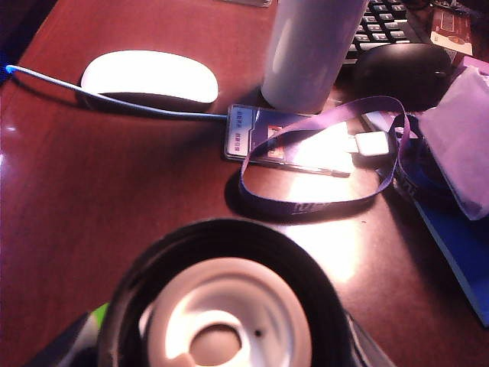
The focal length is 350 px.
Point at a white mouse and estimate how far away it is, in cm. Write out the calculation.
Position in the image: (149, 76)
Edges: (86, 66), (218, 90)
Apparent size = √((218 - 86)² + (90 - 66)²) = 134 px
True size ≈ 11.4 cm
Depth = focal length × true size / apparent size = 350 × 11.4 / 134 = 29.8 cm
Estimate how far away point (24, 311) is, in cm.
18.1
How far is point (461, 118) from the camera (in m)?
0.247
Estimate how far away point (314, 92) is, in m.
0.302
